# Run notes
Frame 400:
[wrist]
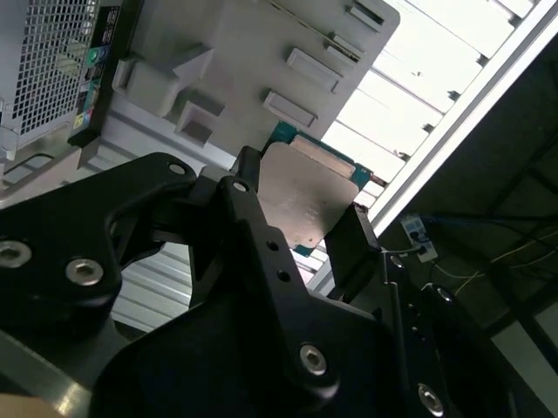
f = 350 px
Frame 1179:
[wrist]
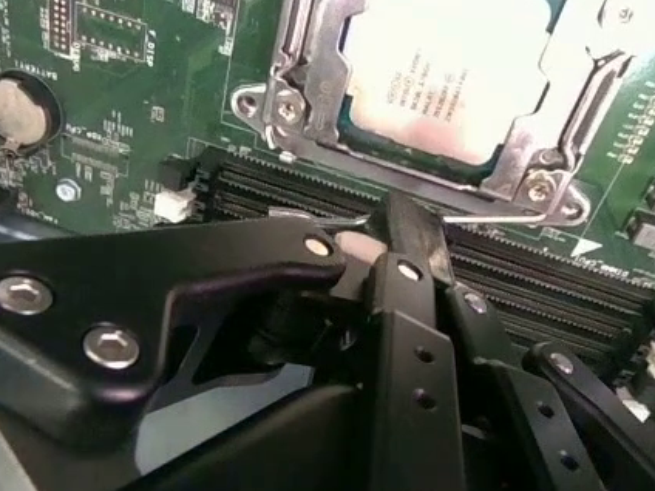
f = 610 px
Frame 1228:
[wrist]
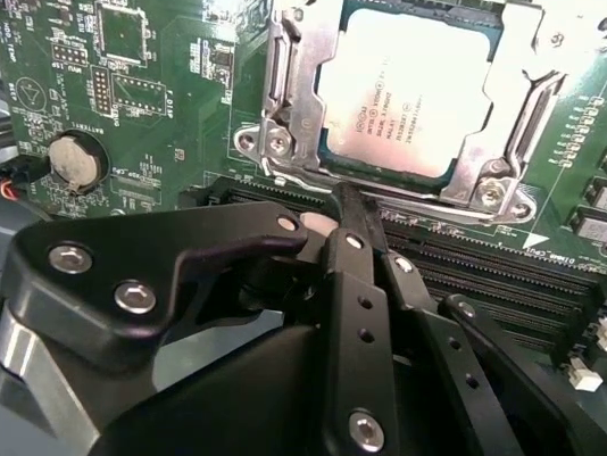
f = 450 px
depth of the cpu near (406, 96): 5.1 inches
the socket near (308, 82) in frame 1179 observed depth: 6.3 inches
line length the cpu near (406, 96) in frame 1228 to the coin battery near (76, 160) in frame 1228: 4.9 inches
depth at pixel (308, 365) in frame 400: 2.4 inches
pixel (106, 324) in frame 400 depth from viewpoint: 2.5 inches
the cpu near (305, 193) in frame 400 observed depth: 5.7 inches
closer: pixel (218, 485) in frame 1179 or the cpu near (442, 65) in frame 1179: pixel (218, 485) in frame 1179
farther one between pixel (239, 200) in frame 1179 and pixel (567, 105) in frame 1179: pixel (239, 200) in frame 1179
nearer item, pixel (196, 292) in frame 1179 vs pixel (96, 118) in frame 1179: pixel (196, 292) in frame 1179
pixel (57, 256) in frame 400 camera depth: 2.4 inches
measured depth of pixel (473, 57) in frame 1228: 4.7 inches
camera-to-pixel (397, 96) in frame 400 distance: 14.2 inches
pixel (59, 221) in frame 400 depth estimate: 2.7 inches
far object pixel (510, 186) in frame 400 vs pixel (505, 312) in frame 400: pixel (505, 312) in frame 400
